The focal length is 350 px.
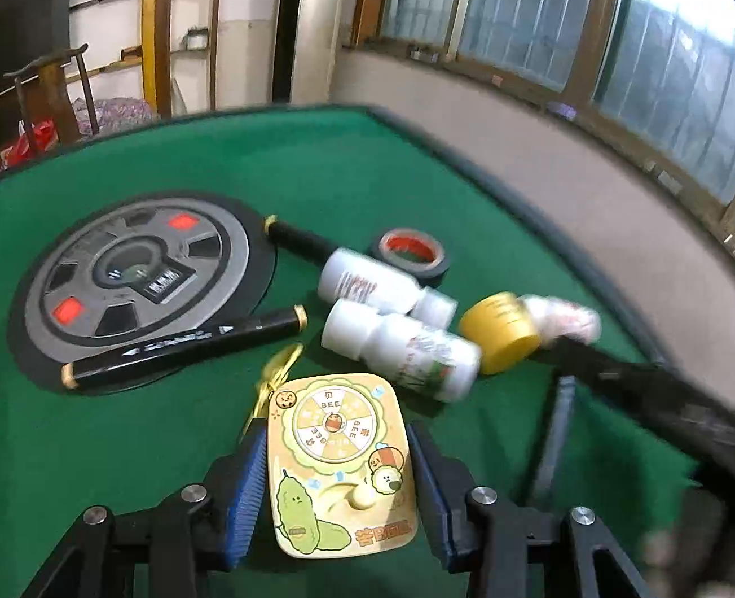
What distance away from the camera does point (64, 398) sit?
0.459 ft

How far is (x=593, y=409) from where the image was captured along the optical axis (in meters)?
0.210

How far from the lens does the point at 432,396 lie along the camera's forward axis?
18.3cm

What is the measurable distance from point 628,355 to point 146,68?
91.48 inches

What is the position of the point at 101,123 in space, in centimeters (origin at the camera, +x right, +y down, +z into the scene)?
(-131.0, -95.6, 120.6)

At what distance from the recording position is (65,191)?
302 mm

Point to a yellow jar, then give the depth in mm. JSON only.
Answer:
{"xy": [502, 331], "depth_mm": 198}

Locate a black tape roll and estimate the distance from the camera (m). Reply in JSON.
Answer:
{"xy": [413, 254], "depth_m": 0.283}

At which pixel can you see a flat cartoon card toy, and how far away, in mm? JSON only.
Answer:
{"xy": [342, 466], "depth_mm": 95}

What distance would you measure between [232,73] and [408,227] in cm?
211.1

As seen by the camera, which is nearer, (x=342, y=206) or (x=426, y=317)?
(x=426, y=317)

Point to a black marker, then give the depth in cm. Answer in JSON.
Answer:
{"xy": [185, 348], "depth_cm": 17.2}

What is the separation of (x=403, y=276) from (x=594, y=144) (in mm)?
1029

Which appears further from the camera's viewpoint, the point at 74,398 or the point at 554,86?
the point at 554,86

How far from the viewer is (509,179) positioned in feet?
3.720

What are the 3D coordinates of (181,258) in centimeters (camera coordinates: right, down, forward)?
(-14.3, -3.5, 24.1)

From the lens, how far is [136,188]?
0.315 metres

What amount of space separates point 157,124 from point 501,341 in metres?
0.632

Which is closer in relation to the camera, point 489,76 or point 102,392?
point 102,392

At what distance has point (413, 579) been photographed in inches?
4.68

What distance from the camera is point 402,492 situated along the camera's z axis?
9.2cm

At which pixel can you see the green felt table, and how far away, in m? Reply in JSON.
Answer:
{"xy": [127, 444], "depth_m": 0.136}
